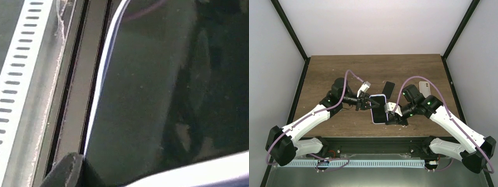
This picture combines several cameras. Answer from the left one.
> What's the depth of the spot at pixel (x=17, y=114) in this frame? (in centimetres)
about 34.9 centimetres
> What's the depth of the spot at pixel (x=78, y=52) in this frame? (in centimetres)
about 37.3 centimetres
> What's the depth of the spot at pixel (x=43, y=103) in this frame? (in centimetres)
about 35.0 centimetres
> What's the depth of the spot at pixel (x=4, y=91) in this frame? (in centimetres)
about 36.1 centimetres
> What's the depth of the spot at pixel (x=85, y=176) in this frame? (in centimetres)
about 8.8 centimetres
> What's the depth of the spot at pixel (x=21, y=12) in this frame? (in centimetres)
about 39.9 centimetres
